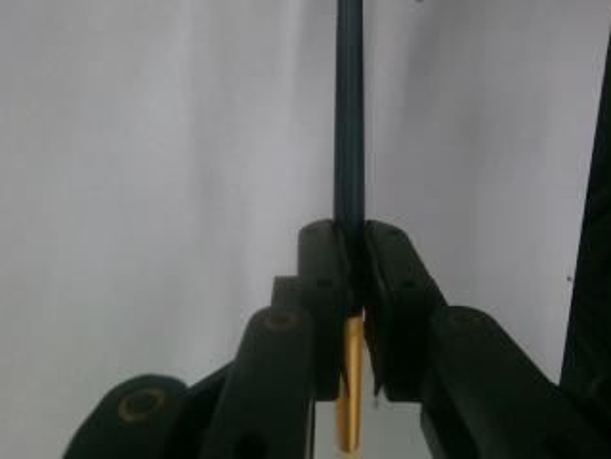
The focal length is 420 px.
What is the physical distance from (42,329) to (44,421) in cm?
3.3

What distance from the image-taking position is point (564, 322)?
0.17m

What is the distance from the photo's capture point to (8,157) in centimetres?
15.6

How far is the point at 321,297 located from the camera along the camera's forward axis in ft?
0.25

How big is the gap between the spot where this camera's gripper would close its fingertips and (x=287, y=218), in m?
0.06

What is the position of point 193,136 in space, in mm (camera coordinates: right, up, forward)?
(-44, 37, 164)

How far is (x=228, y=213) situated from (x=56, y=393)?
9.2 cm

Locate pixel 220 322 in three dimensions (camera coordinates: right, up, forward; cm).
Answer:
(-3.3, -3.6, 16.1)

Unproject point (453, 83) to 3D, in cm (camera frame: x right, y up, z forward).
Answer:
(6.3, 6.3, 17.6)

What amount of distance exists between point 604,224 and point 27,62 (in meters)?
0.33

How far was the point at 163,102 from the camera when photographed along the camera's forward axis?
0.536ft

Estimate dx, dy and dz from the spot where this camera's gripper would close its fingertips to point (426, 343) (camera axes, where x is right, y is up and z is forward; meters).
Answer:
(0.011, -0.013, -0.040)

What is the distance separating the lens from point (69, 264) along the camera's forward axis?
156mm

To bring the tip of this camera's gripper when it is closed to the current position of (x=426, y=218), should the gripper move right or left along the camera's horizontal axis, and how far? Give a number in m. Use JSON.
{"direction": "right", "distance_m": 0.039}

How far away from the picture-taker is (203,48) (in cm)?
16.6

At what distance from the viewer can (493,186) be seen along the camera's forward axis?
0.17 meters

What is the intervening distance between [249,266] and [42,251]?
0.08 meters

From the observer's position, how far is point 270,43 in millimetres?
169

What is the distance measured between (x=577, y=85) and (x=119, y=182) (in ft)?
0.66

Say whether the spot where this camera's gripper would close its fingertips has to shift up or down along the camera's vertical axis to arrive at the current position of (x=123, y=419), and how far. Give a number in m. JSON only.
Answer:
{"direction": "down", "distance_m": 0.017}

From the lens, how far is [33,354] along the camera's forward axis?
153mm

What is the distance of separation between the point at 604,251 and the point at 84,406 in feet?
1.02
